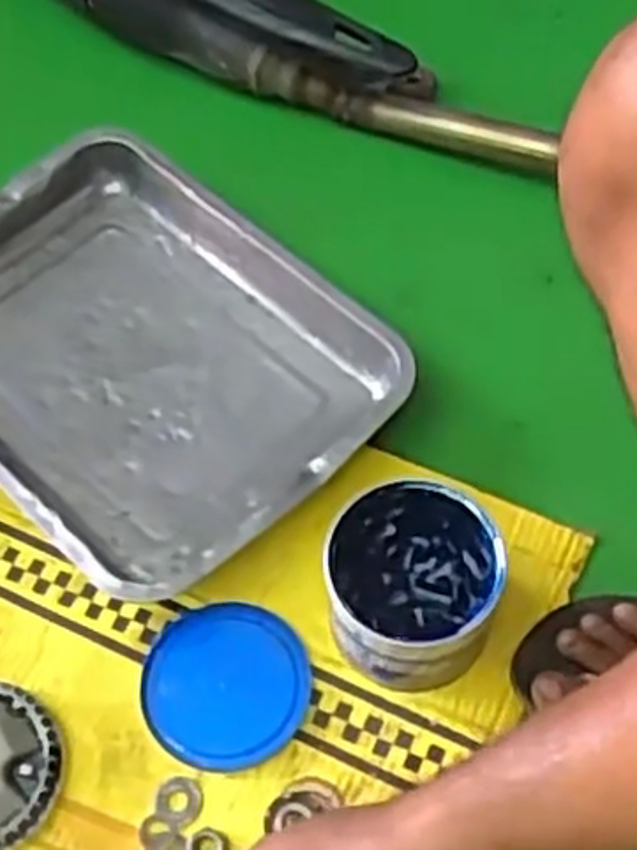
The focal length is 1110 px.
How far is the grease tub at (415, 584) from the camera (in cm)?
65.5
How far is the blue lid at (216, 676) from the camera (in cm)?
68.5
